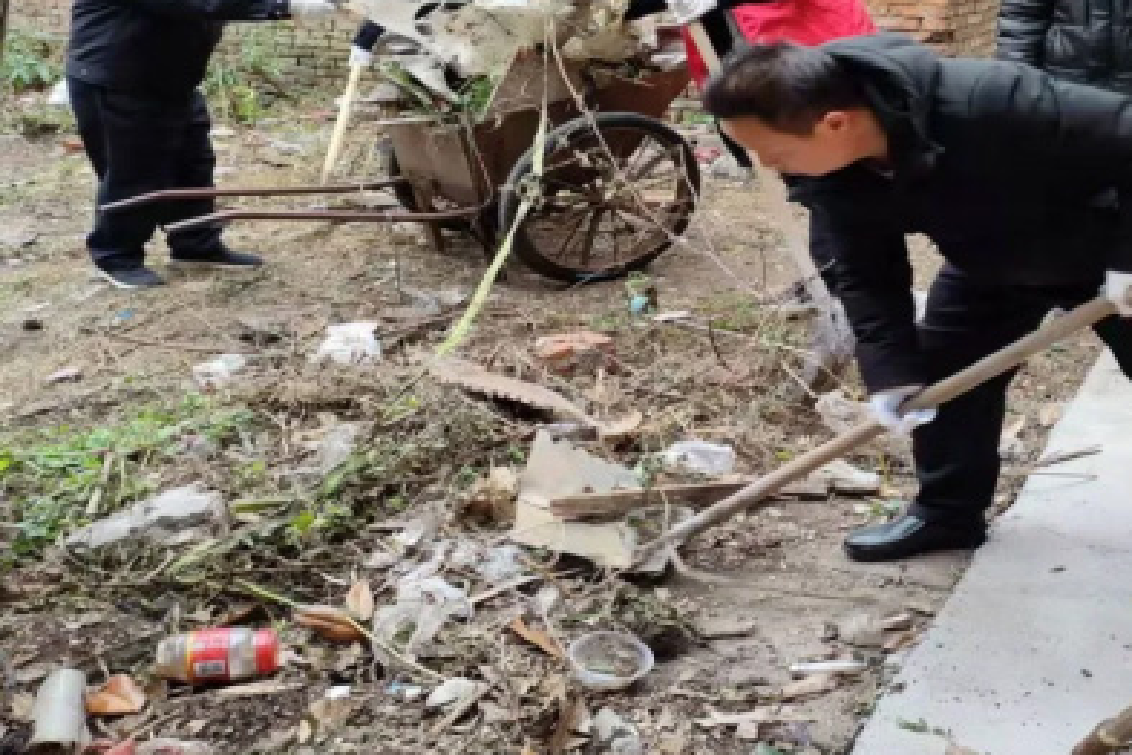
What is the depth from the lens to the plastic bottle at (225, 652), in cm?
282.6
